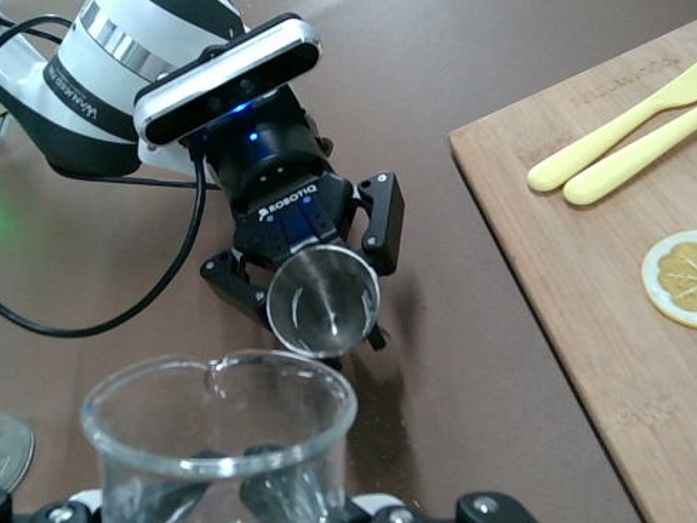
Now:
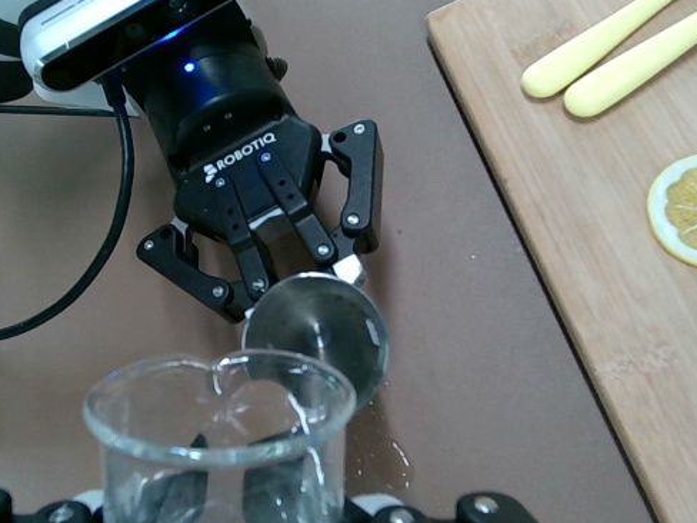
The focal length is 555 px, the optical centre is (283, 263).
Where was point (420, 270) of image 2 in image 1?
[442, 340]
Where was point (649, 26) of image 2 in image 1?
[635, 133]
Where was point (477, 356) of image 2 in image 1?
[493, 416]
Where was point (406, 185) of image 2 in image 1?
[431, 268]
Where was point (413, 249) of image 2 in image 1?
[436, 322]
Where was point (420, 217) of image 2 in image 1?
[443, 295]
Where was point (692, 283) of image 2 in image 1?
[688, 342]
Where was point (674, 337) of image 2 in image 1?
[675, 391]
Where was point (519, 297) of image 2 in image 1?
[532, 363]
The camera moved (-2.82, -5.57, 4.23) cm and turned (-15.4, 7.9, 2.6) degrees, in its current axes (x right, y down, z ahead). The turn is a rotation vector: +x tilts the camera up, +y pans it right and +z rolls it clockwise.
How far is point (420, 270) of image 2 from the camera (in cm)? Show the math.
In image 1: (442, 340)
Lens distortion: small
Without the rotation = (442, 340) rotated by (15.4, -7.9, -2.6) degrees = (361, 184)
Shift in y = 184 - 270 = -86 px
Pixels from centre = 184 - 263 = -79 px
Depth = (focal length · move down - pixels from centre · move ahead) / shift = (555 · (-5.57) - (-79) · 4.23) / (-86) = (-3091.35 - (-334.17)) / (-86) = -2757.18 / (-86) = 32.1 cm
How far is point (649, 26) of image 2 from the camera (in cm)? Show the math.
In image 1: (635, 133)
Lens distortion: small
Without the rotation = (635, 133) rotated by (15.4, -7.9, -2.6) degrees = (556, -37)
Shift in x = 556 - 649 = -93 px
Pixels from centre = 556 - 283 = 273 px
Depth = (focal length · move right - pixels from centre · move ahead) / shift = (555 · (-2.82) - 273 · 4.23) / (-93) = (-1565.1 - 1154.79) / (-93) = -2719.89 / (-93) = 29.2 cm
